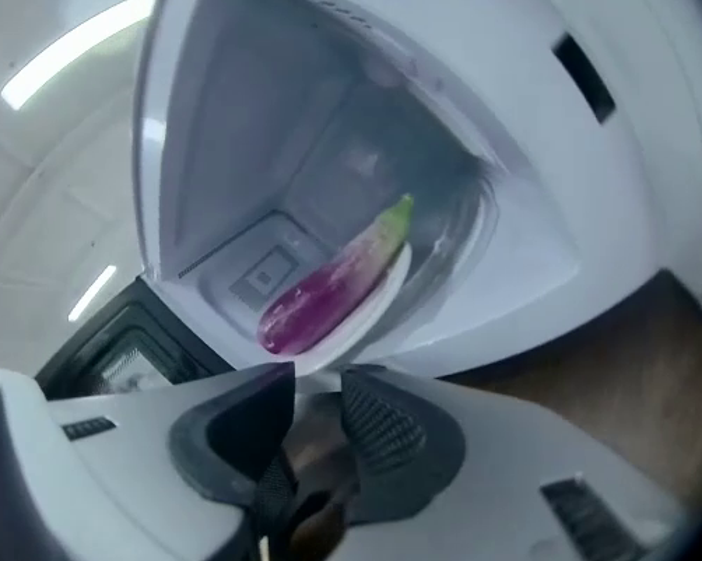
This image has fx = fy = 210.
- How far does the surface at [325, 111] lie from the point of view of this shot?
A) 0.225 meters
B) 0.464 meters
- A
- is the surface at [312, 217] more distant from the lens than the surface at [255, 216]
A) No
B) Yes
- B
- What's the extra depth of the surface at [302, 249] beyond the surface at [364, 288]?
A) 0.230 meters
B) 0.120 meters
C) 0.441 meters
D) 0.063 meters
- A
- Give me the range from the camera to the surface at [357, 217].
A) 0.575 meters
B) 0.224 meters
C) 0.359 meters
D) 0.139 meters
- C
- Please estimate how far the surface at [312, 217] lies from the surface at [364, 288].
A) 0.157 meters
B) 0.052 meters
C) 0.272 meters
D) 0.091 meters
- C
